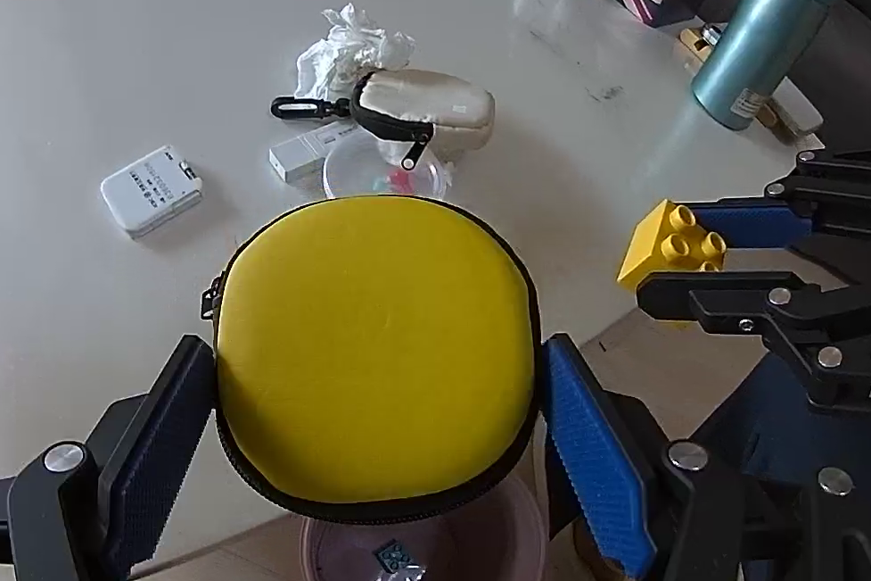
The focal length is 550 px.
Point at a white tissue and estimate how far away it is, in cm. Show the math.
Location: (353, 49)
Edges: (331, 100), (374, 22)
Size in pixels = sqrt((374 - 331)^2 + (100 - 22)^2) = 89 px
Physical size ≈ 5.4 cm
Distance = focal length * physical size / size in pixels = 550 * 5.4 / 89 = 33.4 cm
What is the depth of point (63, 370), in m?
0.208
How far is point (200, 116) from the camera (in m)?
0.307
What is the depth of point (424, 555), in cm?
54.4
